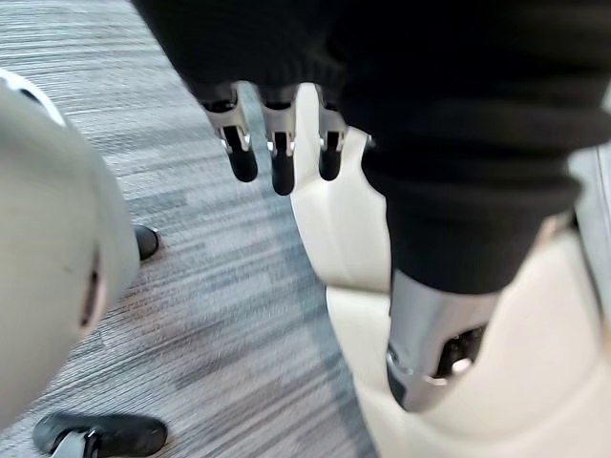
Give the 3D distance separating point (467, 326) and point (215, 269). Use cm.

56.1 centimeters

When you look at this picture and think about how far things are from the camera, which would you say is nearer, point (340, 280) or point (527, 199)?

point (527, 199)

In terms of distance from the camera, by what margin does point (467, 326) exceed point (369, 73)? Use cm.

2.3 centimeters

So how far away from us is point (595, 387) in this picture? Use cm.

40.4 centimeters

